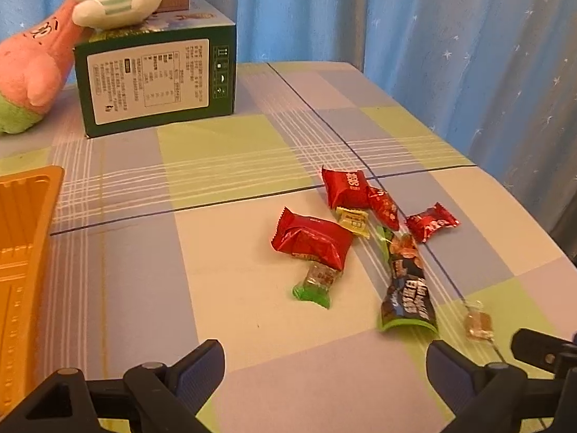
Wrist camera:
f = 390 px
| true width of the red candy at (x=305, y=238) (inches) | 1.4 |
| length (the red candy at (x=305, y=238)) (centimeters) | 6.3 |
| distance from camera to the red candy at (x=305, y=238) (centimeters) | 31.8 |
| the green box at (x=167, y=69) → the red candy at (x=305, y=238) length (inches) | 11.6 |
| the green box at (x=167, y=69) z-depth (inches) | 16.3 |
